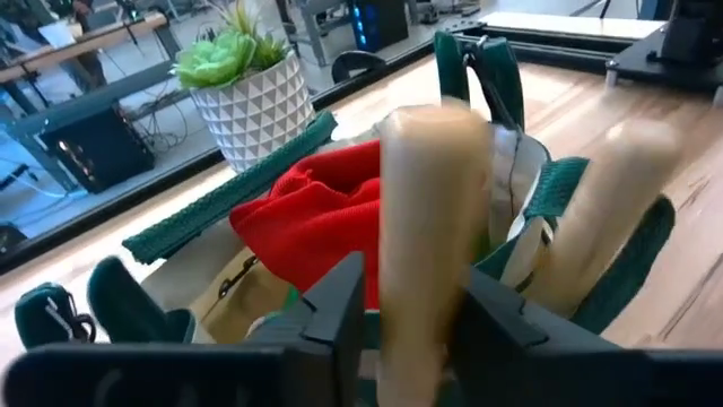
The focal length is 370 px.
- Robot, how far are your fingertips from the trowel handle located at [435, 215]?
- It's 1.8 in.
